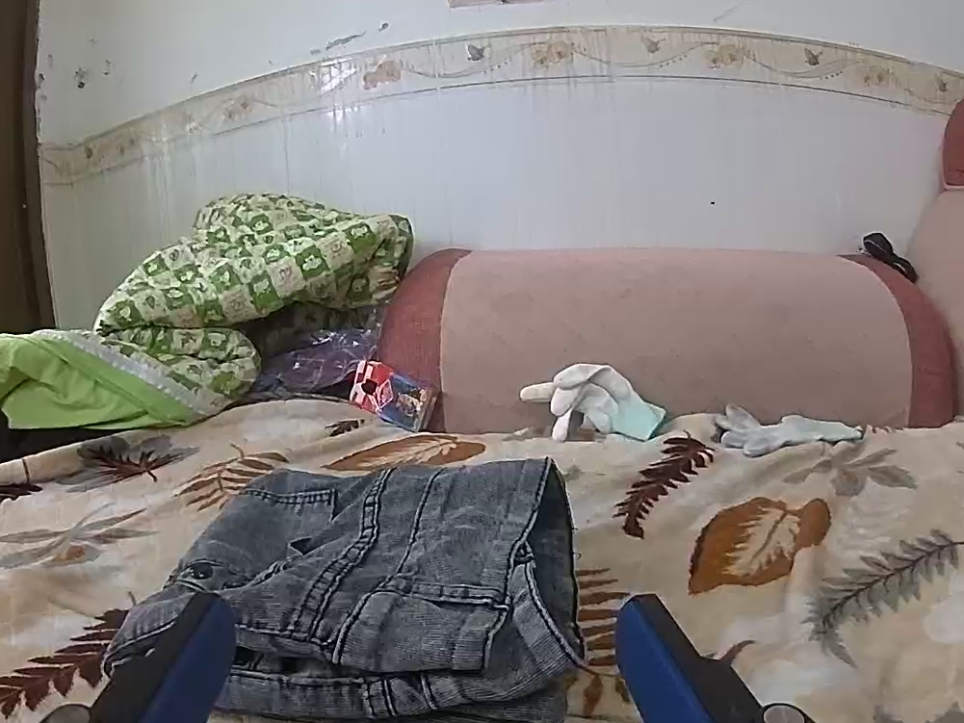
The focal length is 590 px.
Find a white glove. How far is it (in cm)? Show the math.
Position in the image: (593, 392)
Opposite edges: (592, 364), (593, 428)
Size in the image = sqrt((593 - 592)**2 + (428 - 364)**2) = 64 px
Real size ~ 7.4 cm
Distance from the camera = focal length * real size / size in the image = 590 * 7.4 / 64 = 68.2 cm
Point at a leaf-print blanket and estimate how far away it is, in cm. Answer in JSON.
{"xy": [888, 582], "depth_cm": 31.1}
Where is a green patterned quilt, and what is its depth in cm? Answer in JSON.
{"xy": [166, 357], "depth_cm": 70.1}
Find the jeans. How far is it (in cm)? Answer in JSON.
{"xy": [396, 596], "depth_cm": 28.1}
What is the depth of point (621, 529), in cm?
43.8
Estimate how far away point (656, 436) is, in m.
0.626
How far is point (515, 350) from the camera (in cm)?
70.3
